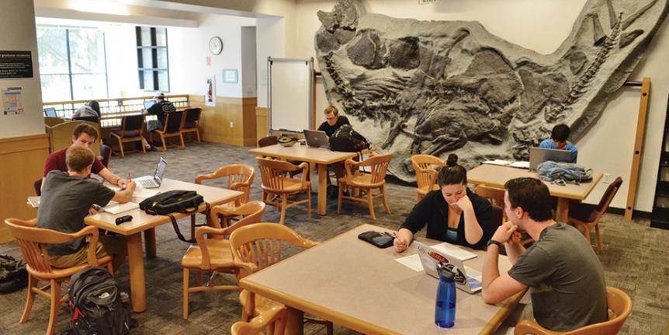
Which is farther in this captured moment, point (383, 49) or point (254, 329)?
point (383, 49)

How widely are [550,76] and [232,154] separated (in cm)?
588

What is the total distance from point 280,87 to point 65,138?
3.56 meters

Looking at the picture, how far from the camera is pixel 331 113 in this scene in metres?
6.55

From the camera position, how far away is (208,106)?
36.8 feet

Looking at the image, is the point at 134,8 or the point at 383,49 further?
the point at 134,8

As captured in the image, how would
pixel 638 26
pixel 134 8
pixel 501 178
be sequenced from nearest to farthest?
pixel 501 178, pixel 638 26, pixel 134 8

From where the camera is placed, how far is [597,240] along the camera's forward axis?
4824 mm

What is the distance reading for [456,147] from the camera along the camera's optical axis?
6.98 meters

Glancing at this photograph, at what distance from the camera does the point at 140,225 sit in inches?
127

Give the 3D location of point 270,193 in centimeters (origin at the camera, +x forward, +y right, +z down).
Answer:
(601, -75, 31)

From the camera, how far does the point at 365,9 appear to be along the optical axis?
7.73 metres

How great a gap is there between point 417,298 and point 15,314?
2.88 meters

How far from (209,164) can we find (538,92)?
5.34m

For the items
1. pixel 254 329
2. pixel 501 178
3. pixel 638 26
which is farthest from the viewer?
pixel 638 26

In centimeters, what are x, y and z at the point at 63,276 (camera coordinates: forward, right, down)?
(311, -165, 66)

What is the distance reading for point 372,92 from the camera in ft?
24.7

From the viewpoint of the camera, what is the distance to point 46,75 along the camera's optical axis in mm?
13164

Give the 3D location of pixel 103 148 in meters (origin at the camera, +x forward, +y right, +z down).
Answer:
(5.36, -2.42, -0.20)

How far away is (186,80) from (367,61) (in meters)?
5.54

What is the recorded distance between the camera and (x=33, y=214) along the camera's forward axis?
5.09m

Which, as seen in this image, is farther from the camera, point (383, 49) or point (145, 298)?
point (383, 49)

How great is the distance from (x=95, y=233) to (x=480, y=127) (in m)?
5.02
